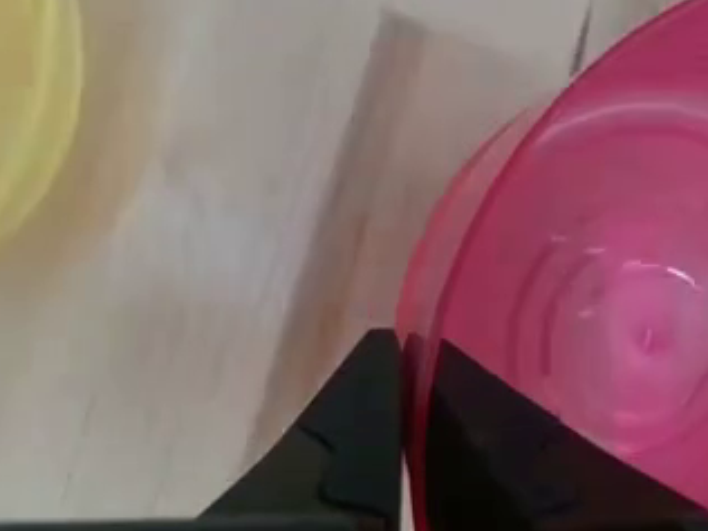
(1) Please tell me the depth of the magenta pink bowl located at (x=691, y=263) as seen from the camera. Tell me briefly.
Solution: I'd estimate 14 centimetres.
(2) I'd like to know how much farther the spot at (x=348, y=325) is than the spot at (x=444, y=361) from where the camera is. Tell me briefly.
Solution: By about 7 centimetres.
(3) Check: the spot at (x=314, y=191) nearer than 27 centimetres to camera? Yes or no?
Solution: yes
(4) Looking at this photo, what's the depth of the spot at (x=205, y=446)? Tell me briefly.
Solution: Approximately 16 centimetres.
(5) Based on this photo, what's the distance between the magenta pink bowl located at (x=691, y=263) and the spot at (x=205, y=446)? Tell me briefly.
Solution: They're about 11 centimetres apart.
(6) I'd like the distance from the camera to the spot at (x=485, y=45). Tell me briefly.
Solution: It's roughly 16 centimetres from the lens.
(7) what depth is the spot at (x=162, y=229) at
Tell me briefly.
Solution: I'd say 16 centimetres.
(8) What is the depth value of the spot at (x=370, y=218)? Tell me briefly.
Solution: The spot at (x=370, y=218) sits about 16 centimetres away.
